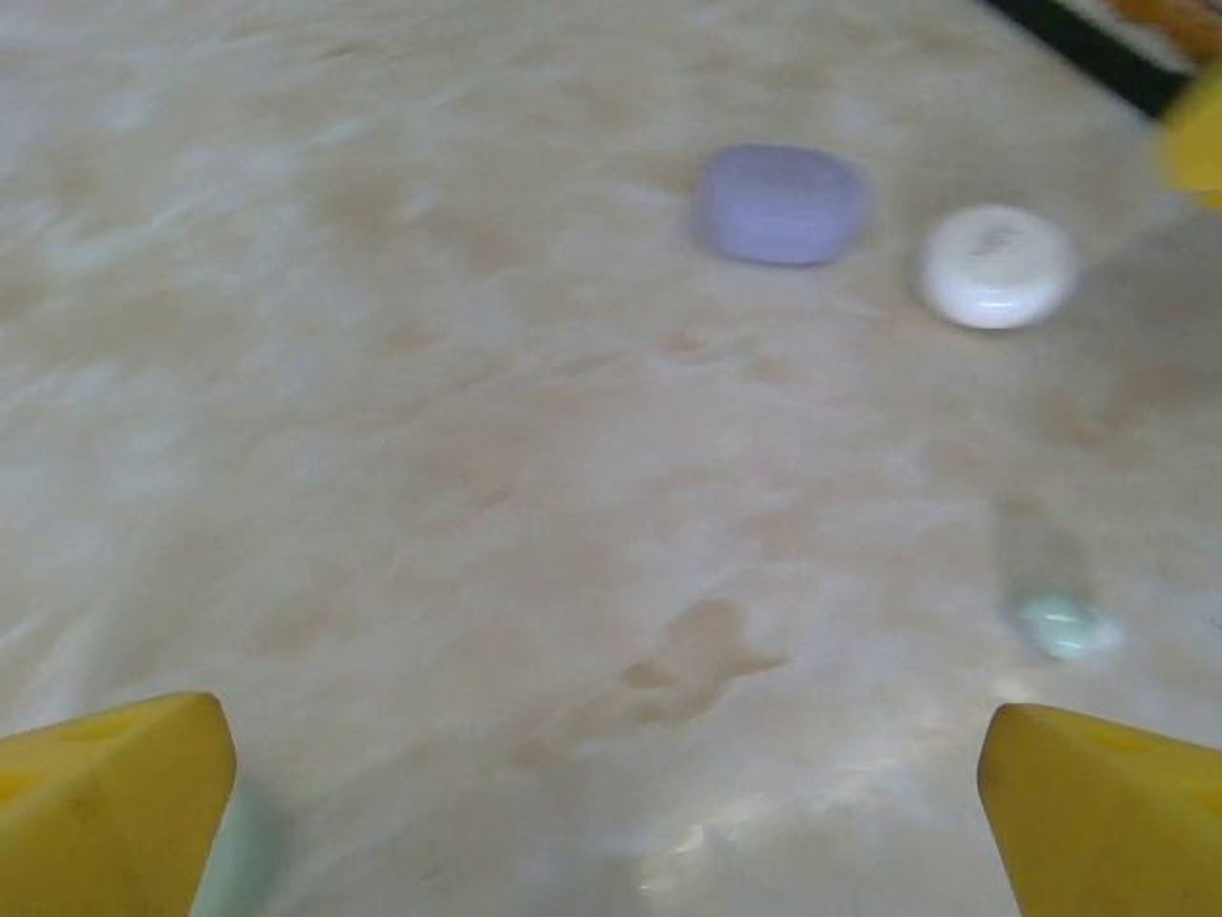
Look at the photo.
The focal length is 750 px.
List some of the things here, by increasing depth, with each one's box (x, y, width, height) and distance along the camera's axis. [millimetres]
yellow object: [978, 705, 244, 212], 71 mm
yellow object: [0, 693, 237, 224], 74 mm
pale green object: [189, 774, 92, 143], 183 mm
pale green object: [1012, 590, 109, 71], 205 mm
white round soap: [920, 204, 155, 127], 257 mm
purple soap bar: [697, 145, 174, 121], 262 mm
black tray: [983, 0, 210, 118], 328 mm

